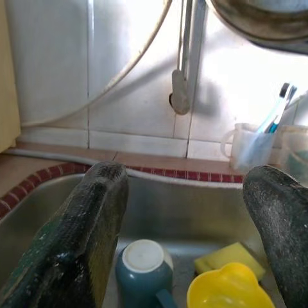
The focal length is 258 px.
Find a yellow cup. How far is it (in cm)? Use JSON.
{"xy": [231, 293], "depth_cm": 35.5}
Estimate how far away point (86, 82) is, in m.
0.462
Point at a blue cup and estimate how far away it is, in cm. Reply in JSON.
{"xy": [143, 266], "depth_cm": 32.5}
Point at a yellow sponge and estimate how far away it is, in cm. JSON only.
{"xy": [228, 257], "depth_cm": 43.6}
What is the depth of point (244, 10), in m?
0.374
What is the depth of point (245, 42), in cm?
44.1
